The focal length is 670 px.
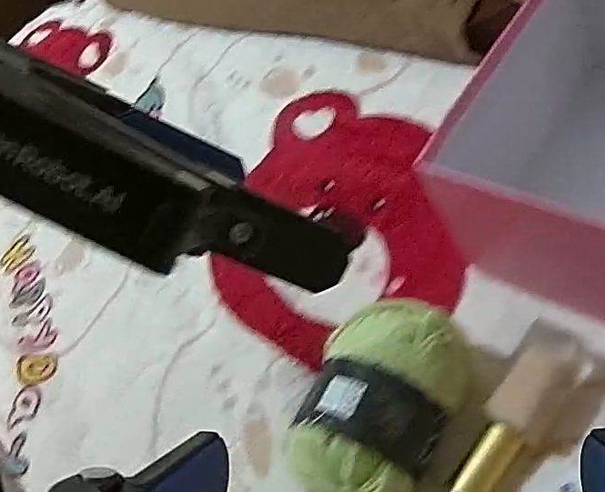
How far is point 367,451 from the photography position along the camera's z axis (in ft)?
1.019

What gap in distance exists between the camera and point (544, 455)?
0.327m

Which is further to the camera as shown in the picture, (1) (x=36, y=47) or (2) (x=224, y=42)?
(1) (x=36, y=47)

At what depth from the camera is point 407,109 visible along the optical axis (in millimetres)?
510

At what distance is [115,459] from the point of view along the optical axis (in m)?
0.434

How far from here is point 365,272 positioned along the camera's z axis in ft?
1.469

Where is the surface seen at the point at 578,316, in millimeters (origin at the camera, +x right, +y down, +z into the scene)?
(155, 40, 364)

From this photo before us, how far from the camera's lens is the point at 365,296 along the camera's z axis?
43.8 cm

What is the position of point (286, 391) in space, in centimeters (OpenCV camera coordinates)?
(-1.1, 8.9, 41.4)

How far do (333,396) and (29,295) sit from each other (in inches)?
14.57

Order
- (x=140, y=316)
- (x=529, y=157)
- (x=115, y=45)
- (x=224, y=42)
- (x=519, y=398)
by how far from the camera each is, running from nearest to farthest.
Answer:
(x=519, y=398) → (x=529, y=157) → (x=140, y=316) → (x=224, y=42) → (x=115, y=45)

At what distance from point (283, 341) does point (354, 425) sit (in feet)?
0.437

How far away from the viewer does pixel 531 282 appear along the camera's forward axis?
36.5 centimetres

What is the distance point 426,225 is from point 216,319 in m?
0.157

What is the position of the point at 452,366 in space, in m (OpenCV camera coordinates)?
(0.076, 0.062, 0.340)

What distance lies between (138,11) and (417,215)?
1.671 ft

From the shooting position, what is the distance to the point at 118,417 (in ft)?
1.495

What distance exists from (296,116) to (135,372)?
245 millimetres

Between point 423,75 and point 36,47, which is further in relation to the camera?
point 36,47

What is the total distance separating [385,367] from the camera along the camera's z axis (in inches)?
12.82

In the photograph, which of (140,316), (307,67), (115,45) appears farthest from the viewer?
(115,45)

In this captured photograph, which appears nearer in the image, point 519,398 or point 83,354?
point 519,398

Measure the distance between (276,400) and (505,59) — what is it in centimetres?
24.4
